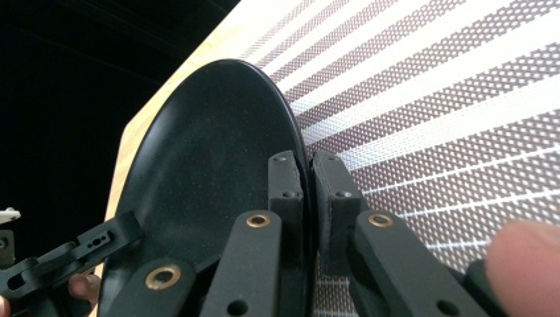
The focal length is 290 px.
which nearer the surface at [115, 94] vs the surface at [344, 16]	The surface at [344, 16]
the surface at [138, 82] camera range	123.4 centimeters
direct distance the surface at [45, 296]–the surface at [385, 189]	23.2 centimeters
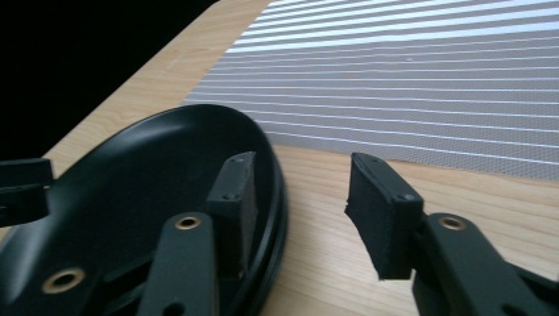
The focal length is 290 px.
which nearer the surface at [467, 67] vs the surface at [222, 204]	The surface at [222, 204]
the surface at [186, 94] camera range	36.5 centimeters
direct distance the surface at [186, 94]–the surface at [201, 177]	17.8 centimeters
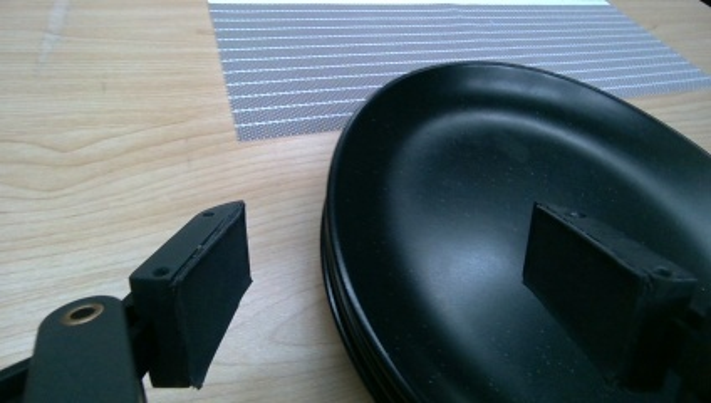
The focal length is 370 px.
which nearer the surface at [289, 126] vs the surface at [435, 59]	The surface at [289, 126]
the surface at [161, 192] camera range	17.8 centimeters
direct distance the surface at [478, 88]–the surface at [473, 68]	1.2 centimeters
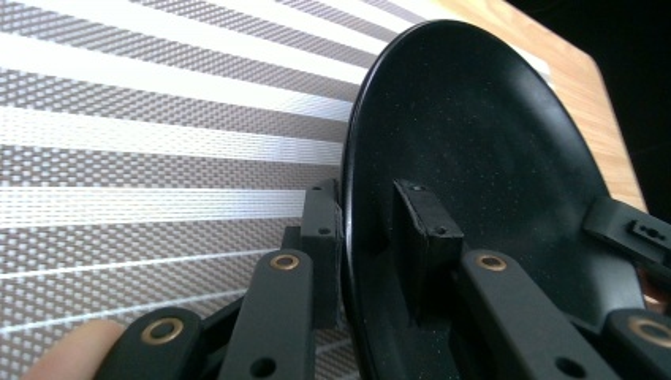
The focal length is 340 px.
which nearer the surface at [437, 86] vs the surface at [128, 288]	The surface at [128, 288]
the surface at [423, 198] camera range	9.6 centimeters
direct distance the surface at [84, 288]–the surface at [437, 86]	16.5 centimeters
